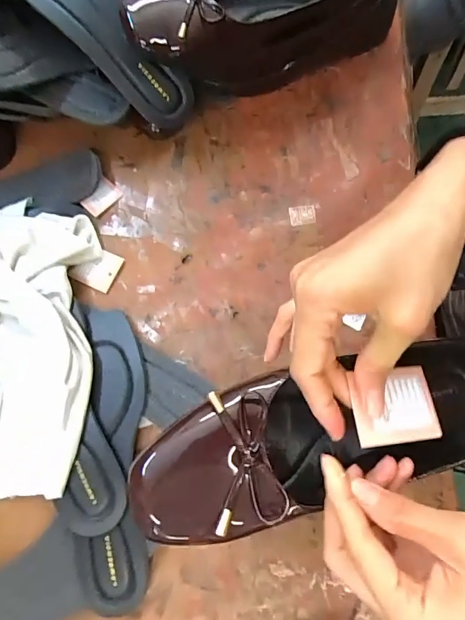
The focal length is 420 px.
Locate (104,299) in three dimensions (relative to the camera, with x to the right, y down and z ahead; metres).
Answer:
(-0.128, -0.012, 0.438)

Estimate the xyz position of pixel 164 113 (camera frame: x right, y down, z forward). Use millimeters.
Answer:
(-65, -194, 410)

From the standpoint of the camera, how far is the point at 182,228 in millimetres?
445

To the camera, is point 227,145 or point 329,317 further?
point 227,145

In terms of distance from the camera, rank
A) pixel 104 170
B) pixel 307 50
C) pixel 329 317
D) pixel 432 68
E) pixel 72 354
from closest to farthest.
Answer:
pixel 329 317 → pixel 72 354 → pixel 307 50 → pixel 104 170 → pixel 432 68

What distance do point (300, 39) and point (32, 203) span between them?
1.076ft

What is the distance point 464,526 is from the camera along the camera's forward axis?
19.0 cm

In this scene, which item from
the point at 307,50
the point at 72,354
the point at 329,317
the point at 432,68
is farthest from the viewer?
the point at 432,68

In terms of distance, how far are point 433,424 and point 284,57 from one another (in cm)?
39.2

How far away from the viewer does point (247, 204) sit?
17.30 inches

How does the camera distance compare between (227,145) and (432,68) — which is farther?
(432,68)

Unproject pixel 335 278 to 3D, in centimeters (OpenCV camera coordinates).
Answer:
(4.9, -1.5, 19.3)

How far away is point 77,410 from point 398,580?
28.2 centimetres

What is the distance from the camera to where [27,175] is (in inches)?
18.80

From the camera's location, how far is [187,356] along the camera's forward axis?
16.17 inches

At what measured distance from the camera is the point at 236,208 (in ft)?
1.445

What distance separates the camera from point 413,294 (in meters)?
0.193

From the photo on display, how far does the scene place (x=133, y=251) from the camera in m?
0.444

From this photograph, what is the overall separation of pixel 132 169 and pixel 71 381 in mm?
234

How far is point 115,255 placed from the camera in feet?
1.454

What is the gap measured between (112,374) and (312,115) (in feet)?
1.156

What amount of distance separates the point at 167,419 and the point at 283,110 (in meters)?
0.354
